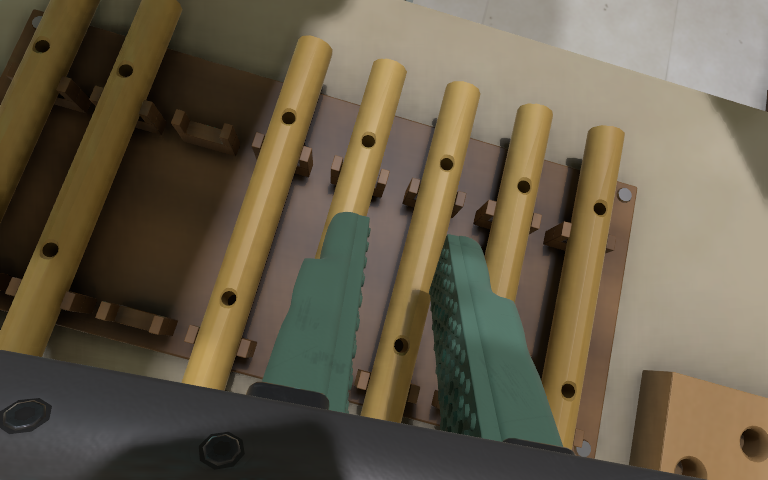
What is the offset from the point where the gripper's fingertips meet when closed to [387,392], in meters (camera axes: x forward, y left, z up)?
(0.026, 0.004, -0.048)

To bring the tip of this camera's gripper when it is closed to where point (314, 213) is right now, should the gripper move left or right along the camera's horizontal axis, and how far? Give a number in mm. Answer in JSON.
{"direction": "left", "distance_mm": 33}

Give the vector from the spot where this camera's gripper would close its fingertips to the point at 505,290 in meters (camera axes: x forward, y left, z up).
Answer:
(0.037, -0.039, -0.014)

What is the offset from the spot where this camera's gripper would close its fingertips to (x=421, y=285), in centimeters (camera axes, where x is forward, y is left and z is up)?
(3.4, -0.9, -1.2)

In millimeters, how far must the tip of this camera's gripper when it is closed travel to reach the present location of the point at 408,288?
37

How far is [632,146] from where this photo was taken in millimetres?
239

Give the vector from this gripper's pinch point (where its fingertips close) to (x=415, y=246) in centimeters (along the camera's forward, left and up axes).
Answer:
(3.8, -0.7, 0.2)

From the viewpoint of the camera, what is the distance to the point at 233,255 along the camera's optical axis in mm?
183

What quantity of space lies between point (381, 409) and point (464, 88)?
125mm

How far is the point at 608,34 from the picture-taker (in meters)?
1.194

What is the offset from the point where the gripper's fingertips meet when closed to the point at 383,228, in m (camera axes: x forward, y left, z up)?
(0.062, 0.005, 0.009)

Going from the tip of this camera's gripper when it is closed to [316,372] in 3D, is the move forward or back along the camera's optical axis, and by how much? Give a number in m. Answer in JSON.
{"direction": "back", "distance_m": 0.065}

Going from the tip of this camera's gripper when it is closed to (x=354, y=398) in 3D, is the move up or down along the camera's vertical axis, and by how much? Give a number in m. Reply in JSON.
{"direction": "down", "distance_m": 0.057}

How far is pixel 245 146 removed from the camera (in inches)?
8.48

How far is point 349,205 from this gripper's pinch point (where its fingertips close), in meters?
0.045

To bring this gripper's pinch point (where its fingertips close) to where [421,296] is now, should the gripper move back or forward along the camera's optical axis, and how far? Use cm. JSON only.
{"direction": "forward", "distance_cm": 3.4}

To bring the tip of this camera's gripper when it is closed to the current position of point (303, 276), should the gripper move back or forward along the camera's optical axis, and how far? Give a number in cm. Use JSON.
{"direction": "back", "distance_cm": 4.0}

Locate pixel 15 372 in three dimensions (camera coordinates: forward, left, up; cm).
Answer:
(5.9, 4.2, -1.5)
